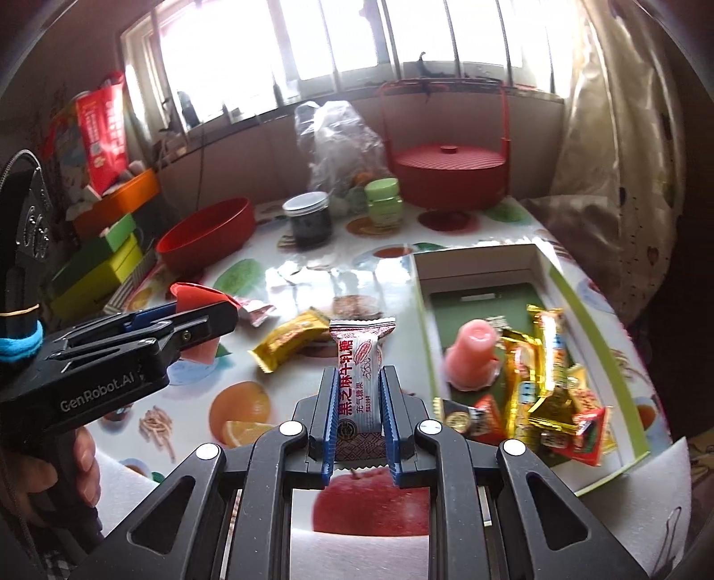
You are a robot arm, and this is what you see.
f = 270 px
(1) After a horizontal flip of the picture, which one should I tell a viewer is the rightmost, the yellow foil snack packet at (290, 339) or the pink jelly cup at (471, 357)?
A: the yellow foil snack packet
B: the pink jelly cup
Solution: A
(2) If the only one of the pink jelly cup at (471, 357) and the slim white-and-red wrapped candy bar at (359, 357) left unmoved is the one nearest the lens, is the slim white-and-red wrapped candy bar at (359, 357) left unmoved?
A: no
B: yes
Solution: B
(3) Would a person facing the camera need to reach to their right to get the pink jelly cup at (471, 357)?
A: yes
B: no
Solution: B
